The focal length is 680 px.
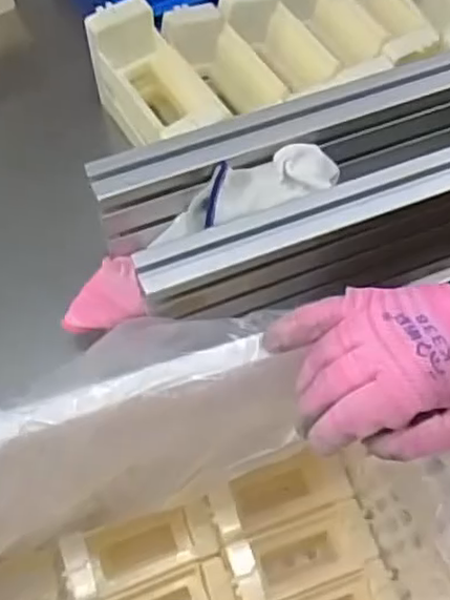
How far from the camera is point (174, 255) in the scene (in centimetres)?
40.5

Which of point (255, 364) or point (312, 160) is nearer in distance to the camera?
point (255, 364)

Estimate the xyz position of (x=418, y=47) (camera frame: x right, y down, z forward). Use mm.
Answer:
(164, -212, 583)

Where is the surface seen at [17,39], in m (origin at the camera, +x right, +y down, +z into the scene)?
(-0.210, -0.262, 0.698)

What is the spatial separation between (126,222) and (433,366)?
0.748 ft

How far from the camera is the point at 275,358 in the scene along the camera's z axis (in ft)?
1.21

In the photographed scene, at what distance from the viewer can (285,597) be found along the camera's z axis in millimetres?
533

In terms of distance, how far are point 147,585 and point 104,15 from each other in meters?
0.44

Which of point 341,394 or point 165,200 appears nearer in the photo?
point 341,394

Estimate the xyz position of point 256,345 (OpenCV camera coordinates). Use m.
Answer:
(0.017, 0.026, 0.371)

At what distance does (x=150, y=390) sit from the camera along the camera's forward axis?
357 mm

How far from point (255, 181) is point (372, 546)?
12.24 inches

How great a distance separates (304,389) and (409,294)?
0.08 m

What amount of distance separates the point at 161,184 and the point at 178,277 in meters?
0.07

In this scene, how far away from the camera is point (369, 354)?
0.34m

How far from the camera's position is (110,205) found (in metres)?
0.43

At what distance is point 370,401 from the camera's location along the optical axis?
13.02 inches

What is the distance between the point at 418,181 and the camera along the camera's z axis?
1.407 ft

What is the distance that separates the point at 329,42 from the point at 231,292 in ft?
1.07

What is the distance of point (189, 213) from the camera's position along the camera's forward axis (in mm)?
456

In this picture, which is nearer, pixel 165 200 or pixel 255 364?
pixel 255 364
